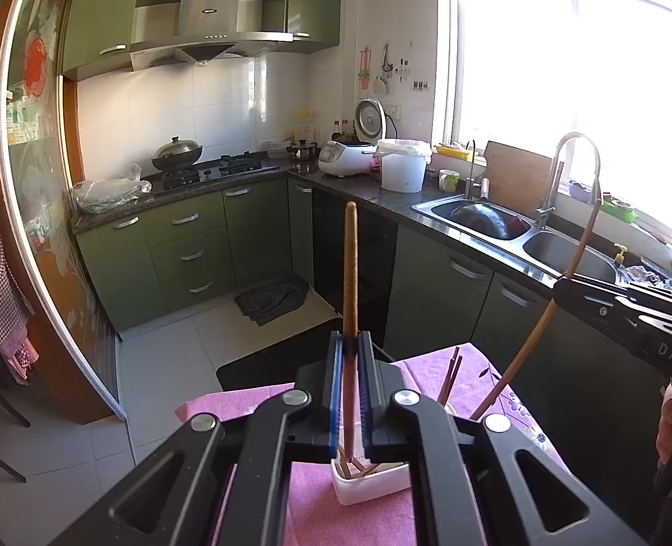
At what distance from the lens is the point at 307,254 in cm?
174.1

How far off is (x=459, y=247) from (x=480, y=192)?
0.475 metres

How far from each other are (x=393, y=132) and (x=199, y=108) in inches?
50.71

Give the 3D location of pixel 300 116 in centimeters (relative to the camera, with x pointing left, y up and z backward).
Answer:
(28.5, 119.9, -200.2)

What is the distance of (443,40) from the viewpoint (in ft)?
3.591

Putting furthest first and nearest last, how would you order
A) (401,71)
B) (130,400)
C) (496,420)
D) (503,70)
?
(401,71)
(130,400)
(503,70)
(496,420)

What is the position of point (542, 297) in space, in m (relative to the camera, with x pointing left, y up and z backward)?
(-0.542, -0.066, -0.627)

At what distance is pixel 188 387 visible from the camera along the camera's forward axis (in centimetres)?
124.7

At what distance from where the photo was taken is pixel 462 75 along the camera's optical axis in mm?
1199

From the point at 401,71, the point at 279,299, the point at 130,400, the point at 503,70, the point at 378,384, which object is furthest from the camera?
the point at 279,299

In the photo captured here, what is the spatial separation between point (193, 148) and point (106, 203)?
1.896 feet

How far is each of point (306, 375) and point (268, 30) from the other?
2142mm

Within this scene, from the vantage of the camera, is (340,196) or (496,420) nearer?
(496,420)

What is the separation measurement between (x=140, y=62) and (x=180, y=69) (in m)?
0.360

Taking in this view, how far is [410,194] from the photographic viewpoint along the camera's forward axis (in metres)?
1.195

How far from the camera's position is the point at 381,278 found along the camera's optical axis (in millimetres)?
1227

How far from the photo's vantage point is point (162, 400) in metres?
1.152

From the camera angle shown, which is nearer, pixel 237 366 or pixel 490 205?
pixel 490 205

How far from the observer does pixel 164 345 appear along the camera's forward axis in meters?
1.467

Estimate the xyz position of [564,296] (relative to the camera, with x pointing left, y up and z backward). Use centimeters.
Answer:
(-14.0, -1.5, -13.9)

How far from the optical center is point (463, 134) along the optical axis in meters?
1.354

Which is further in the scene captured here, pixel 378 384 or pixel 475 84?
pixel 475 84

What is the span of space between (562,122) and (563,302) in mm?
1324
